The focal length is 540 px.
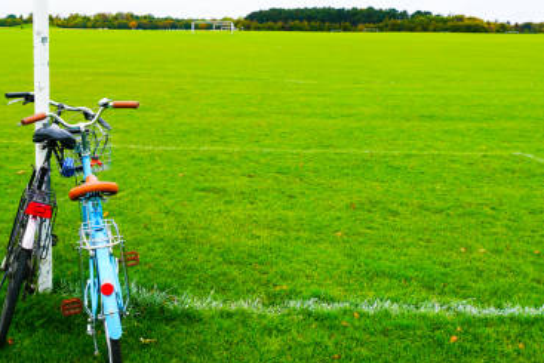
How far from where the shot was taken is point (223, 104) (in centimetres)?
1377

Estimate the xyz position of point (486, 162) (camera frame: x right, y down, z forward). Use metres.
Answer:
(3.25, -0.32, 8.78)

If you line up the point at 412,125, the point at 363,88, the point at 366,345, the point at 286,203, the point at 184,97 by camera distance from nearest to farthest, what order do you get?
the point at 366,345
the point at 286,203
the point at 412,125
the point at 184,97
the point at 363,88

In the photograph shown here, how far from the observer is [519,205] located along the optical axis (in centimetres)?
677

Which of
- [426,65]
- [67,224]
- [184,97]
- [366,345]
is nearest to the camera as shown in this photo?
[366,345]

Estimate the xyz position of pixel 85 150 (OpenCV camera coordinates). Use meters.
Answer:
(-1.17, -0.19, 3.28)

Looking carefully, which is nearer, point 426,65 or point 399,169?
point 399,169

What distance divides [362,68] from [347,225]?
21109mm

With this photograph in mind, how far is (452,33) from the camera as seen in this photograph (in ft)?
247

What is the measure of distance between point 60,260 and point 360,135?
7.08 m

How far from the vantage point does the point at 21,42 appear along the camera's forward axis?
4288 cm

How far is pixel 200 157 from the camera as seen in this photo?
8201mm

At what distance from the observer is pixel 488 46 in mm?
48975

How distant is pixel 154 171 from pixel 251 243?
2739 mm

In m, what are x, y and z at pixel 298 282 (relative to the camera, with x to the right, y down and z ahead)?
(0.20, 0.79, 4.42)

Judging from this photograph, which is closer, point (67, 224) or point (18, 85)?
point (67, 224)

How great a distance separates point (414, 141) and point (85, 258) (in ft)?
23.2

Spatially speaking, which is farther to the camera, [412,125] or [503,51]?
[503,51]

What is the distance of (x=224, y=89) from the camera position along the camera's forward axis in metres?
16.8

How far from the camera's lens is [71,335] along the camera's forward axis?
3431 mm

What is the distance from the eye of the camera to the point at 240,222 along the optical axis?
18.5 feet

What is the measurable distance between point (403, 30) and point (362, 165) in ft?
252

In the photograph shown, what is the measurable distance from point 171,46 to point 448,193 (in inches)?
1508
